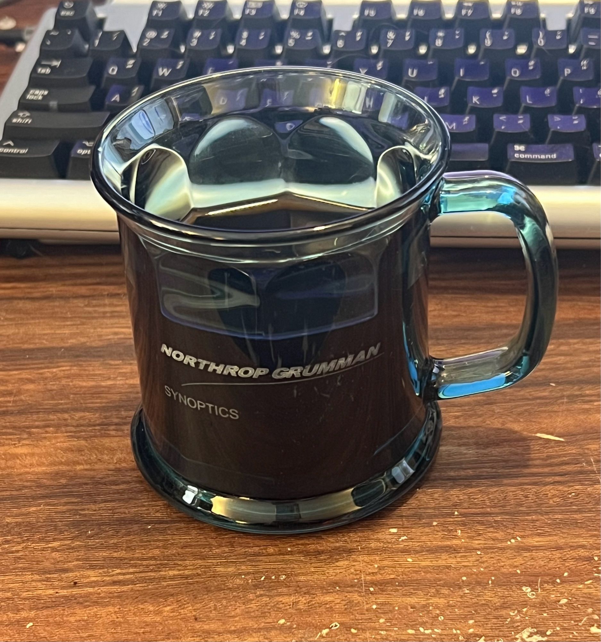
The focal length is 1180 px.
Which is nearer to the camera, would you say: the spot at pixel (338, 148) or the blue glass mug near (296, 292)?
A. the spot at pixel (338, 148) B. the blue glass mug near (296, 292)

B. the blue glass mug near (296, 292)

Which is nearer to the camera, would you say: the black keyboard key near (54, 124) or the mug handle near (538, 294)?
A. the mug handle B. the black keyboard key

A. the mug handle

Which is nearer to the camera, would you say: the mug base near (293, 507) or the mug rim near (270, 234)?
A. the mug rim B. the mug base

A. the mug rim

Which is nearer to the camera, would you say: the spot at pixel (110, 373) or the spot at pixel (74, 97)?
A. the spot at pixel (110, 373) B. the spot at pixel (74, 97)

A. the spot at pixel (110, 373)

